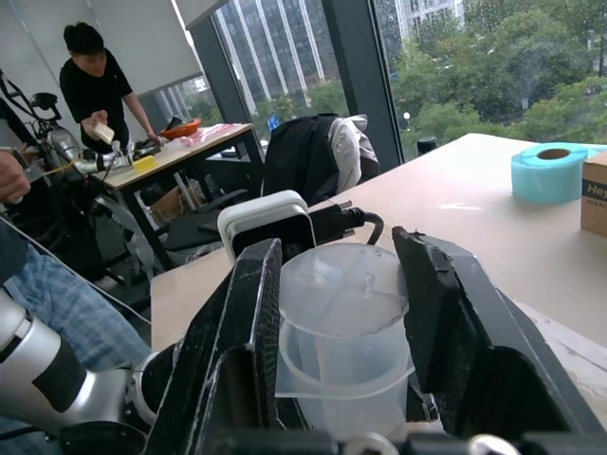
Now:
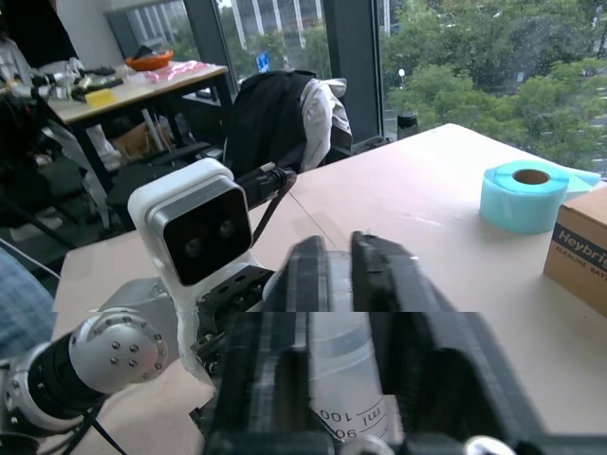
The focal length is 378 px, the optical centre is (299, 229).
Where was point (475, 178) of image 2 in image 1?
[502, 170]
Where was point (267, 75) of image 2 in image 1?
[295, 121]
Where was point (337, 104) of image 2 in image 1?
[362, 136]
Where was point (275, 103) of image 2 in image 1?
[306, 143]
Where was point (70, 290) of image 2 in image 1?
[162, 306]
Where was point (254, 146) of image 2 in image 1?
[291, 184]
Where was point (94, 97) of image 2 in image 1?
[140, 163]
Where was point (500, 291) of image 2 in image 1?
[544, 247]
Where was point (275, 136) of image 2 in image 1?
[309, 172]
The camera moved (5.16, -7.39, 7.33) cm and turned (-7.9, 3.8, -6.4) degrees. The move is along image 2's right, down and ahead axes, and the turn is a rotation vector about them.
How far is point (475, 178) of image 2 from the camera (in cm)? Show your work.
Same point in image 1: (502, 170)
Lens distortion: small
Corrected for the turn = (502, 170) rotated by (7.9, -3.8, 6.4) degrees = (484, 140)
Parallax in y = 140 - 178 = -38 px
Pixels from centre = 140 - 229 = -89 px
Depth = (focal length * move down - pixels from centre * move ahead) / parallax = (378 * (-7.39) - (-89) * 7.33) / (-38) = (-2793.42 - (-652.37)) / (-38) = -2141.05 / (-38) = 56.3 cm
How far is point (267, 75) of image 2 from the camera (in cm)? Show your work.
Same point in image 1: (295, 121)
Lens distortion: small
Corrected for the turn = (295, 121) rotated by (7.9, -3.8, 6.4) degrees = (285, 61)
Parallax in x = 285 - 267 = 18 px
Pixels from centre = 285 - 299 = -14 px
Depth = (focal length * move right - pixels from centre * move ahead) / parallax = (378 * 5.16 - (-14) * 7.33) / 18 = (1950.48 - (-102.62)) / 18 = 2053.1 / 18 = 114.1 cm
